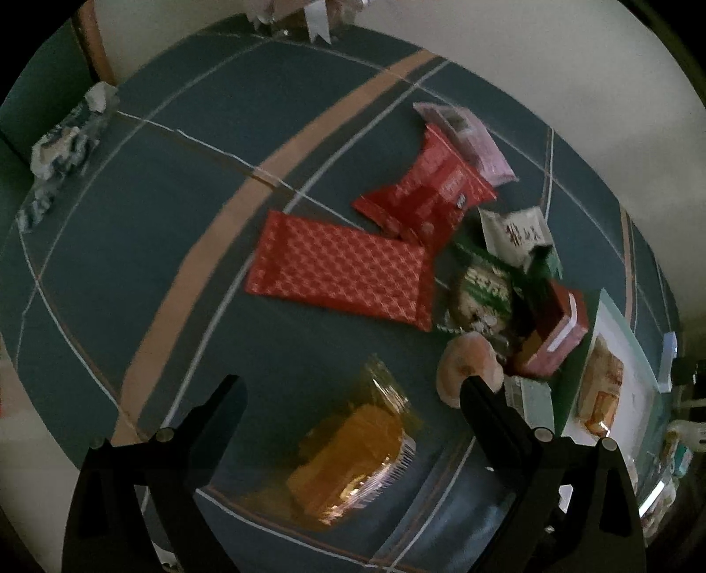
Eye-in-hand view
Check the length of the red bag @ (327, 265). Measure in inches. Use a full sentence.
The longest measurement of the red bag @ (327, 265) is around 4.6 in.
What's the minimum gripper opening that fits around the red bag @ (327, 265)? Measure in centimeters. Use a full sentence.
To fit around the red bag @ (327, 265), the fingers should spread 5.3 cm.
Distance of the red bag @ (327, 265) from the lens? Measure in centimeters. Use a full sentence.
In this image, the depth of the red bag @ (327, 265) is roughly 16.7 cm.
